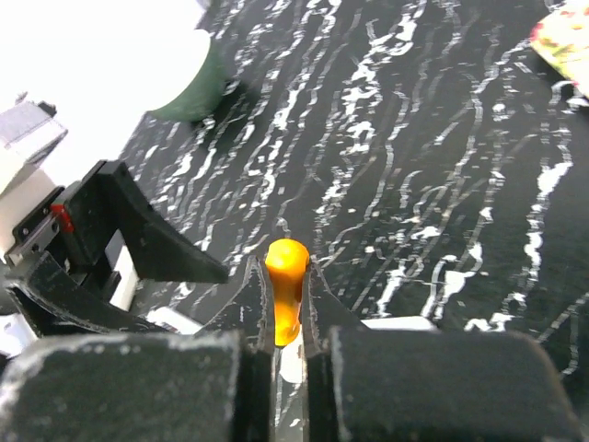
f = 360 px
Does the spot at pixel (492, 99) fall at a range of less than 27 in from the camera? Yes
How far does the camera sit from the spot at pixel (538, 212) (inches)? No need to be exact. 11 in
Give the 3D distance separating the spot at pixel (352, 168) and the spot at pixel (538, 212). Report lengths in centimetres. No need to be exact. 18 cm
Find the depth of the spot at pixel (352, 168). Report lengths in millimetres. 387 mm
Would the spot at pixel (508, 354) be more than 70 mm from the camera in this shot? No
